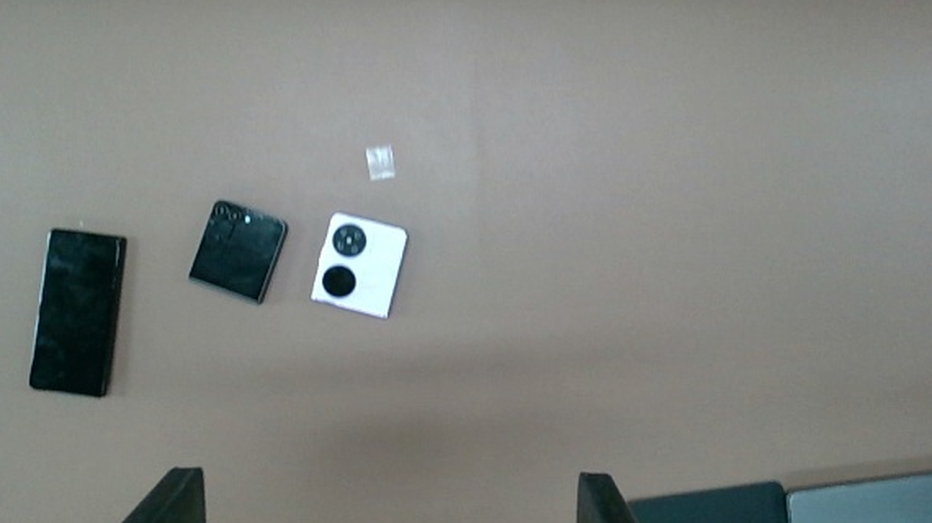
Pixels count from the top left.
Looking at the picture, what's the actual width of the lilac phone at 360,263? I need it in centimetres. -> Just about 7.6 centimetres.
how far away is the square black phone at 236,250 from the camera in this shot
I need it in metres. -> The camera is 0.598 metres from the square black phone at 236,250.
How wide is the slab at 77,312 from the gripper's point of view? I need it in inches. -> Probably around 2.9 inches.
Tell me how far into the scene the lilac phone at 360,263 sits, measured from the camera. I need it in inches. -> Around 23.6 inches.
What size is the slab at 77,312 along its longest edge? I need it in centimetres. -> Looks like 15.8 centimetres.
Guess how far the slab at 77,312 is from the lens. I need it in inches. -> About 23.8 inches from the camera.
